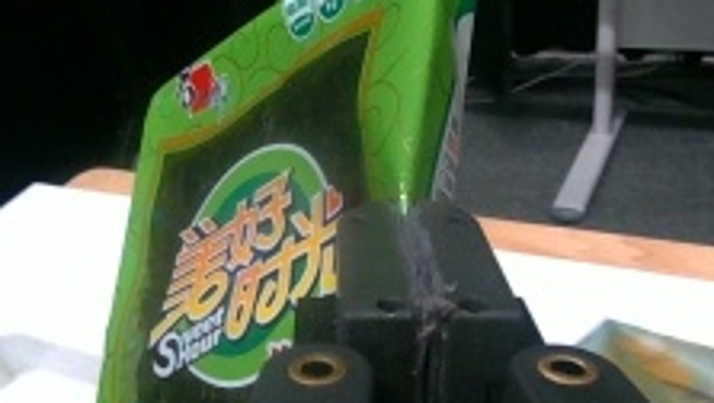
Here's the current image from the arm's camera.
> nearer the camera? the spot at pixel column 613, row 36 or the spot at pixel column 376, row 113
The spot at pixel column 376, row 113.
> Please compute the straight-line distance between the spot at pixel column 424, row 343 and the spot at pixel column 104, row 161. Give it in mm.
Straight line: 1688 millimeters.
> Between the spot at pixel column 104, row 161 and the spot at pixel column 68, row 193, which is nearer the lens?
Pretty sure it's the spot at pixel column 68, row 193.
> Is the spot at pixel column 606, row 302 more remote from the camera than the spot at pixel column 334, row 347?
Yes.
> Looking at this photo, what's the depth of the spot at pixel column 424, row 343? Give it in mm.
Maybe 80 millimeters.
> For the log: distance between the spot at pixel column 376, row 113 and the spot at pixel column 606, row 302? Give it in mm.
That's roughly 365 millimeters.
